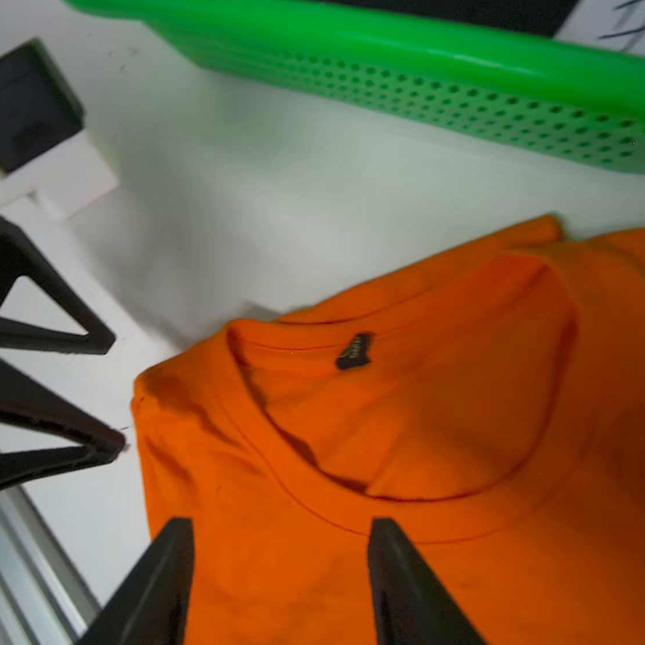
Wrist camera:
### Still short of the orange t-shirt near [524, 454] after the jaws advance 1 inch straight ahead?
yes

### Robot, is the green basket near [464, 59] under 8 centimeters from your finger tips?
no

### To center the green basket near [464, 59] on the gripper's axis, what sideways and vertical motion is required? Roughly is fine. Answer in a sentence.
The in-plane displacement from the gripper axis to the green basket near [464, 59] amounts to 2 inches to the right and 4 inches up.

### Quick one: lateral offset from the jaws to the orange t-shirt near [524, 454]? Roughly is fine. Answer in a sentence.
Lining my fingers up with the orange t-shirt near [524, 454] takes a sideways move of 4 inches to the right.

